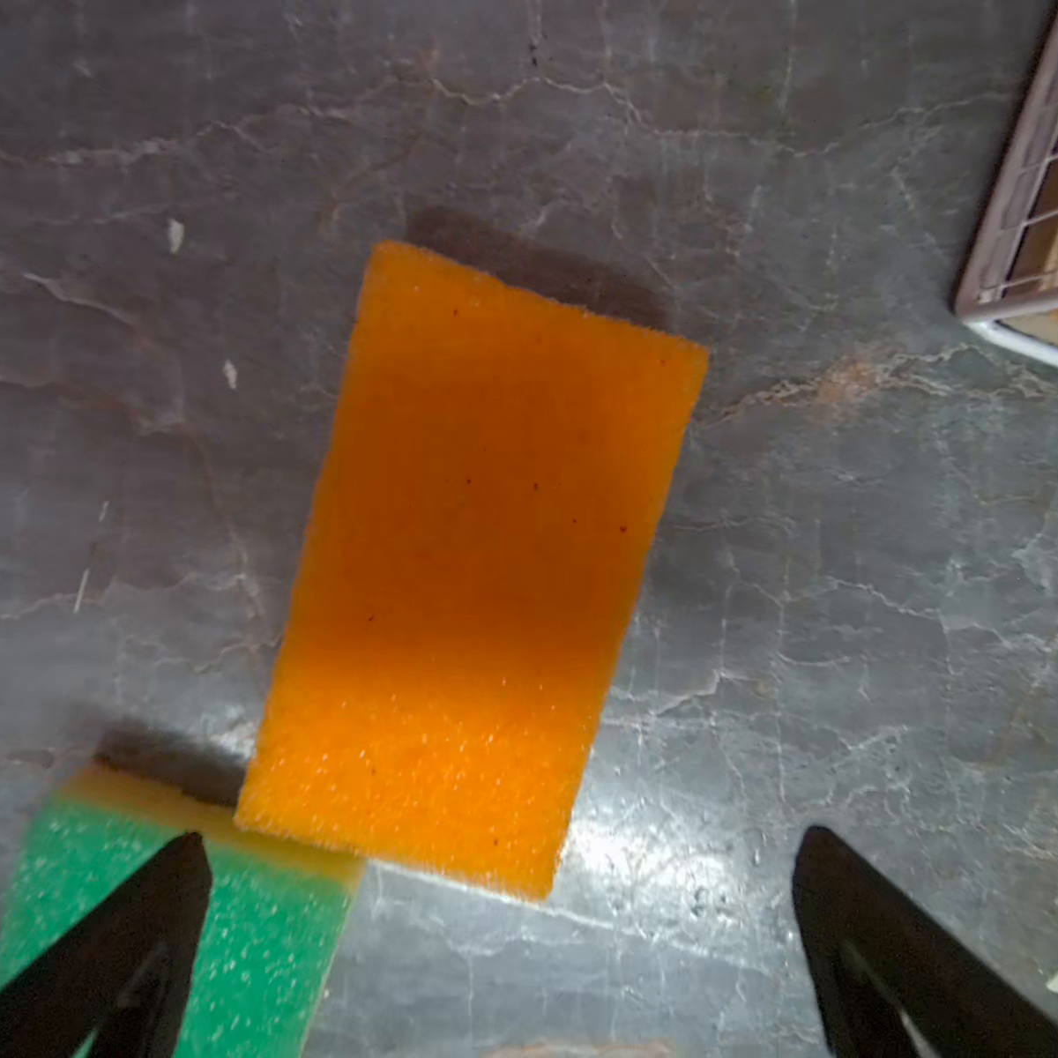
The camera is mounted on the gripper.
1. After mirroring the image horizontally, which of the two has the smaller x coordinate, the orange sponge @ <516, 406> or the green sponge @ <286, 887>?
the orange sponge
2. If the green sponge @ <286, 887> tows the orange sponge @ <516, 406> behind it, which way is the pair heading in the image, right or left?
left
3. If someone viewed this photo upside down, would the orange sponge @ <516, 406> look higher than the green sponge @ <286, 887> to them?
no
